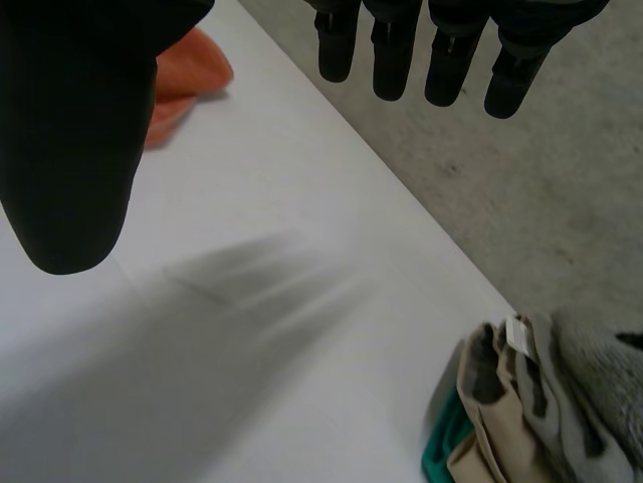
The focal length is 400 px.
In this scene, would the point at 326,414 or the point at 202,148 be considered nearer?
the point at 326,414

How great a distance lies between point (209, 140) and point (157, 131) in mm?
56

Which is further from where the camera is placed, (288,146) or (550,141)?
(550,141)

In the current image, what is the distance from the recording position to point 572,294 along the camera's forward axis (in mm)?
583

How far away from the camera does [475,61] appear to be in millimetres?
593

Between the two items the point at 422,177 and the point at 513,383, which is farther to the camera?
the point at 422,177

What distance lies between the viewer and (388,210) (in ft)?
1.76

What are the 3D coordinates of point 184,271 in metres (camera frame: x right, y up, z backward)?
(-0.079, -0.019, -0.233)

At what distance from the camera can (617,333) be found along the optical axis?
0.811 ft

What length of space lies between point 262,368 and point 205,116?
0.25m

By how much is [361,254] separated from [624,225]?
0.40 meters

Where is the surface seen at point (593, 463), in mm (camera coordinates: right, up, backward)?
(128, -104, -182)

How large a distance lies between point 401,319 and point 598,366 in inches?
6.44

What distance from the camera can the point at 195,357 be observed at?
201mm

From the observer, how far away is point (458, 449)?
23.5 cm

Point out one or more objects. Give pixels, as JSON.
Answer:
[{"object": "cloth", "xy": [186, 75]}]

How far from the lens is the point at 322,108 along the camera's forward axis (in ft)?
2.16

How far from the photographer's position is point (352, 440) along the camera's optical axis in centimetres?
23.2
